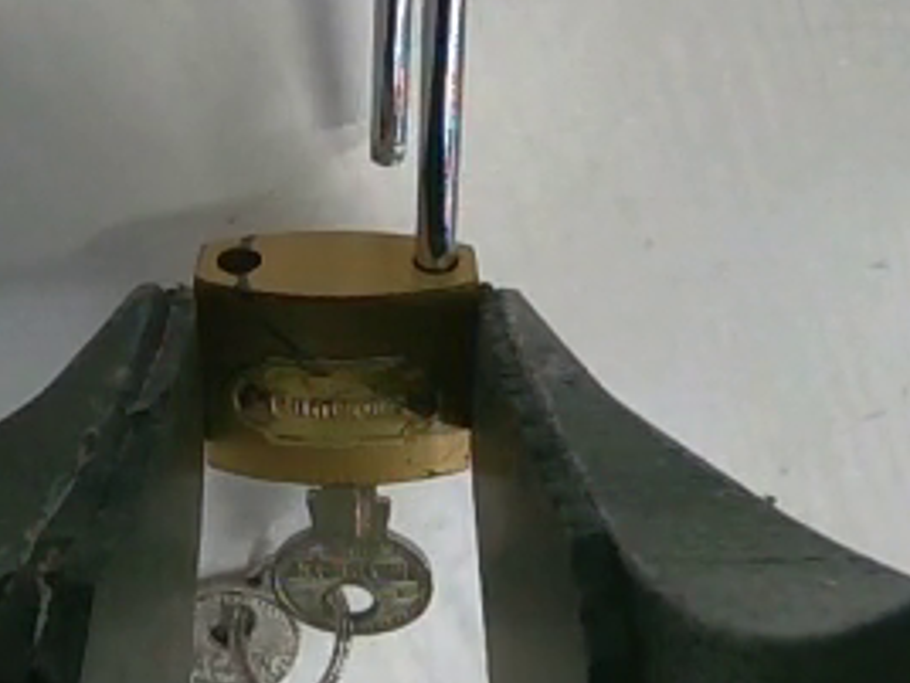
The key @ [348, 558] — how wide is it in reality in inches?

0.6

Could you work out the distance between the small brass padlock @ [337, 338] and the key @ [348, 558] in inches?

1.1

